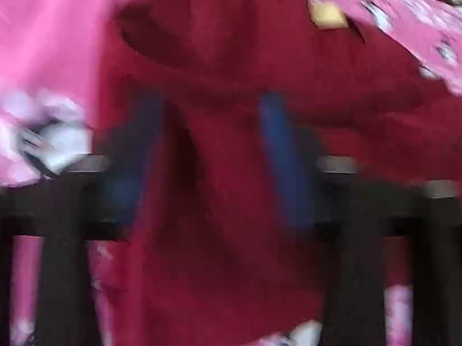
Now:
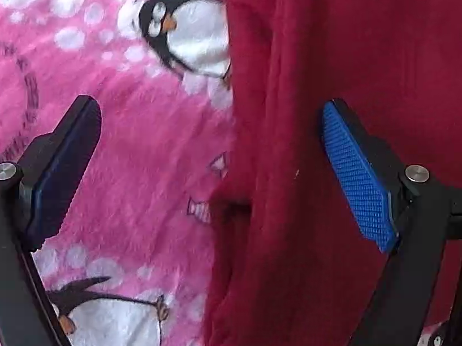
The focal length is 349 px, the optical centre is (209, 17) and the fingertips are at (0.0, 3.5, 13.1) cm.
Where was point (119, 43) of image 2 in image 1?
[6, 165]
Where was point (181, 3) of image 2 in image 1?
[47, 125]
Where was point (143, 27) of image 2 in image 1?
[21, 149]
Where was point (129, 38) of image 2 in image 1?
[13, 160]
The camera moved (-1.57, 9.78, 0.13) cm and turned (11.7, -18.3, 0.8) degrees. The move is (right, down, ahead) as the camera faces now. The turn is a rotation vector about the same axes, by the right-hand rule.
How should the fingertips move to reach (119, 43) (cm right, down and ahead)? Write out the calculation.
Match in image 1: (6, 165)
Lens distortion: too large to triangulate
Depth ≈ 15.0 cm
Right of the camera ≈ -4.0 cm
Down from the camera ≈ 1.2 cm
From the fingertips = (right, down, depth) − fingertips = (-4.0, 1.2, 15.0) − (0.0, 3.5, 13.1) = (-4.0, -2.3, 1.9) cm
If I closed now, would that point be between the fingertips? no
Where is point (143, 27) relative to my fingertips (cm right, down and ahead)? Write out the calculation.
Match in image 1: (21, 149)
Lens distortion: too large to triangulate
Depth ≈ 15.6 cm
Right of the camera = (x − centre x) × depth ÷ focal length = (143 − 209) × 15.6 ÷ 349 = -3.0 cm
Down from the camera = (y − centre y) × depth ÷ focal length = (27 − 17) × 15.6 ÷ 349 = 0.4 cm
From the fingertips = (right, down, depth) − fingertips = (-3.0, 0.4, 15.6) − (0.0, 3.5, 13.1) = (-3.0, -3.1, 2.5) cm
If I closed now, would that point be between the fingertips? no
